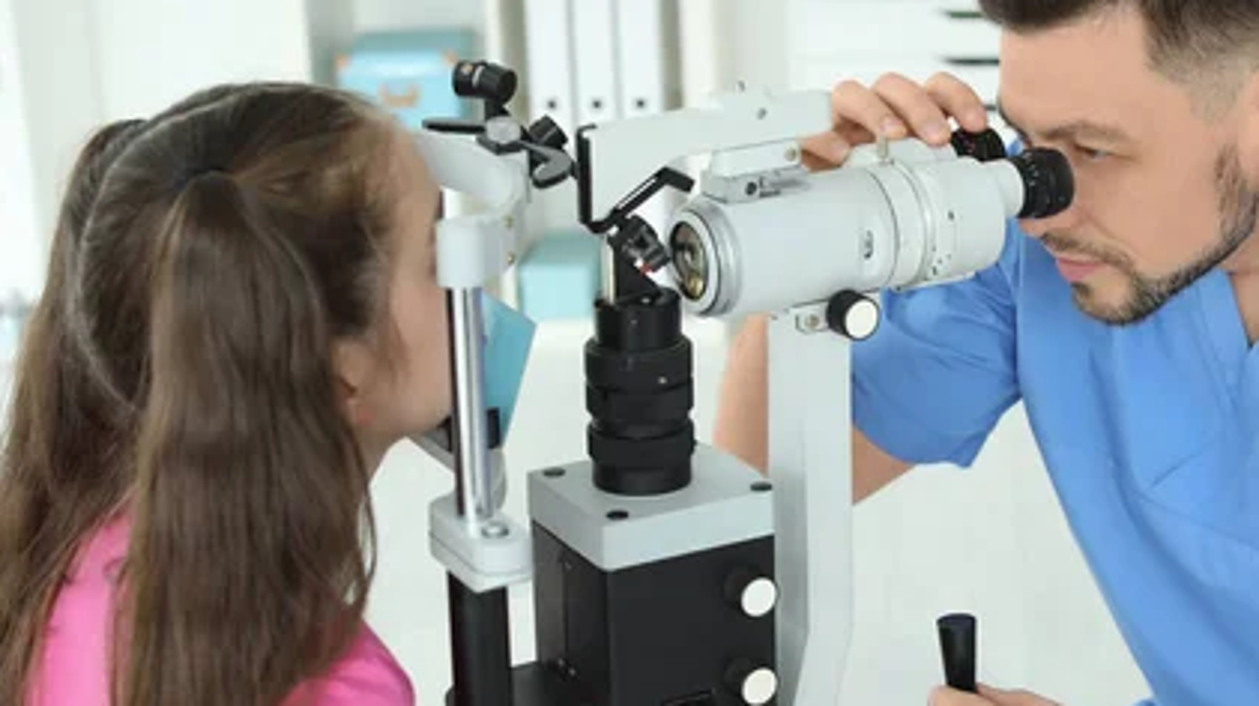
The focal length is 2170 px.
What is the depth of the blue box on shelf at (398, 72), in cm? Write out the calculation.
Edges: (337, 58), (471, 58)
Real size ≈ 24.9 cm
Size in pixels = 471 - 337 = 134 px
Distance = focal length · real size / size in pixels = 2170 · 24.9 / 134 = 403.2 cm
